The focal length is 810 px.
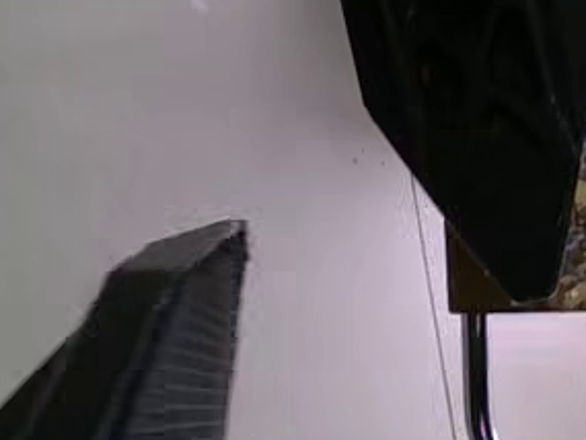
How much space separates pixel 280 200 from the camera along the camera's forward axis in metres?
0.31

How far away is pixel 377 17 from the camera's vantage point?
0.10m

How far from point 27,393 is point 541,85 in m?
0.07

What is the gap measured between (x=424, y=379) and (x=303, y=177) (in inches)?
3.97

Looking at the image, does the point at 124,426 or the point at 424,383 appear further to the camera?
the point at 424,383

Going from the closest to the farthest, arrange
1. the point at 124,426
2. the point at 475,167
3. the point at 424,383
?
the point at 124,426
the point at 475,167
the point at 424,383

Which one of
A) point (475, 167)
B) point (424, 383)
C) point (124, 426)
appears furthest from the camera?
point (424, 383)

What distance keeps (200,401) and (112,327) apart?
1.3cm

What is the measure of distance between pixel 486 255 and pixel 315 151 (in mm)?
225

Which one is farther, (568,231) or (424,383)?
(424,383)

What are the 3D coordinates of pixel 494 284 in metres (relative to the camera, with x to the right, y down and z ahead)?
(0.028, 0.009, 0.111)

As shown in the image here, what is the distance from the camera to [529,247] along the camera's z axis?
103 mm

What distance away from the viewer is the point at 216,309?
0.09 meters

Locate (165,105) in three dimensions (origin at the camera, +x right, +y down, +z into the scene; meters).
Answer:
(-0.042, -0.039, 0.277)

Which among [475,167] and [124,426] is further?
[475,167]

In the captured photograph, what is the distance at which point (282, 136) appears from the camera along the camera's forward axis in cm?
31.4

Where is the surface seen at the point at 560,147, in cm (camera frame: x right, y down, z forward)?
(3.3, -0.9, 9.7)

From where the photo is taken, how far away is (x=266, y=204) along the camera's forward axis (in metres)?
0.30

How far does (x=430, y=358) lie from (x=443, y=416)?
0.03 metres

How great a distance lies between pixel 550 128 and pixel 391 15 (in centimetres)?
2.4

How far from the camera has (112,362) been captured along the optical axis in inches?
2.69

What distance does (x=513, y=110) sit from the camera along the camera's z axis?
97mm

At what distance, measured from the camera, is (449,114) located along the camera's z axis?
0.10m
